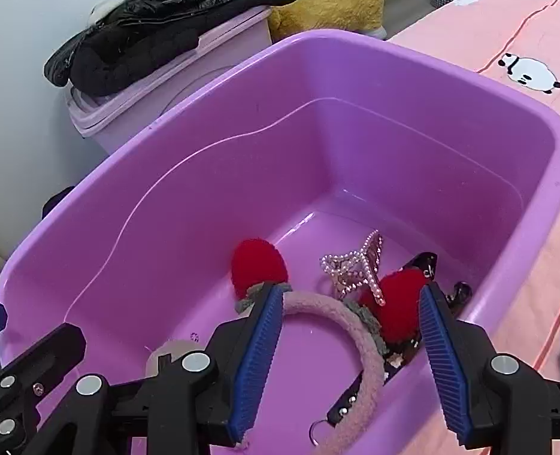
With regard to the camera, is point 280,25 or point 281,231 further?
point 280,25

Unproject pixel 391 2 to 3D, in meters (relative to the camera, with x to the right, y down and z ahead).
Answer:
(0.592, -1.303, 1.769)

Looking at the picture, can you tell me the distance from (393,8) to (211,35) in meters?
1.31

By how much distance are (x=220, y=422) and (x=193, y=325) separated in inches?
12.44

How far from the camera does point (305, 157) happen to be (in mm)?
369

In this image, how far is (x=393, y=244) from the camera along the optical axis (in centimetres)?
35.8

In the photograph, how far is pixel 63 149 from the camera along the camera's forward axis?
4.348 ft

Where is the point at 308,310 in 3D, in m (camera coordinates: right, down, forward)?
(0.024, 0.075, 0.327)

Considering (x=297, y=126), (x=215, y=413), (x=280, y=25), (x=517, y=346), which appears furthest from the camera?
(x=280, y=25)

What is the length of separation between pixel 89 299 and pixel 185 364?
0.24m

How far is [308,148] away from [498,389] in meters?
0.32

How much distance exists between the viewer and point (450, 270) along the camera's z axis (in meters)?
0.32

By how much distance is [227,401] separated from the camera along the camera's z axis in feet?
0.24

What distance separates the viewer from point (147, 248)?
0.30 metres

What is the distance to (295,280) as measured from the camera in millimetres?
371

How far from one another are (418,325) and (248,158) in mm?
206

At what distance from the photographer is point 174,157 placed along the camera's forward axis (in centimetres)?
28.1

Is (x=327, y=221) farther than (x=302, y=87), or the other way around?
(x=327, y=221)

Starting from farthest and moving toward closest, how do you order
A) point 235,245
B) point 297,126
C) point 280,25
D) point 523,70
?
1. point 280,25
2. point 523,70
3. point 235,245
4. point 297,126

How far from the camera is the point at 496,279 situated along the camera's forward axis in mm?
131

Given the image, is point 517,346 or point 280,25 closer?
point 517,346

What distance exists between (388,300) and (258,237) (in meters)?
0.16

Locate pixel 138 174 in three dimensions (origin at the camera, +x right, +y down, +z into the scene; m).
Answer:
(-0.110, -0.039, 0.268)
